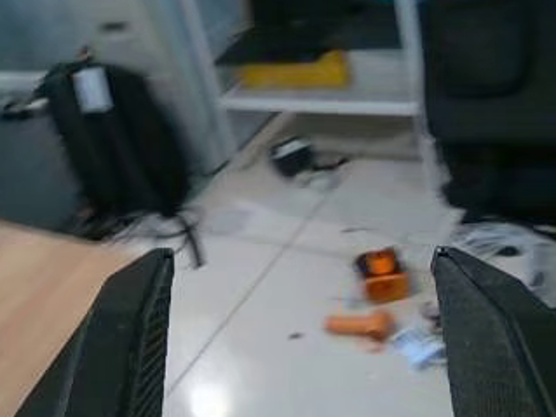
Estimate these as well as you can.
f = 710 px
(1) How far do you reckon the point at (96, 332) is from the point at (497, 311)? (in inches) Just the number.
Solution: 2
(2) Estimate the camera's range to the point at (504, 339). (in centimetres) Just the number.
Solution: 8
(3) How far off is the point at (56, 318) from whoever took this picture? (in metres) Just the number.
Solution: 0.35
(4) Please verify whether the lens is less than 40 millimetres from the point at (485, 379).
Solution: no
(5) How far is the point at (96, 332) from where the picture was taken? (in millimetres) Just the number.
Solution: 82
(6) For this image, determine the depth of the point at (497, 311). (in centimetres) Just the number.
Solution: 9
